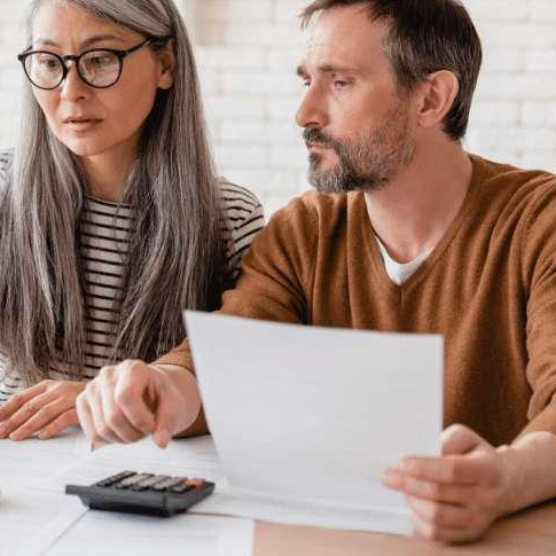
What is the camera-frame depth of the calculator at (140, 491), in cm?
107.3
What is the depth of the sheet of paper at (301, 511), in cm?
107.8
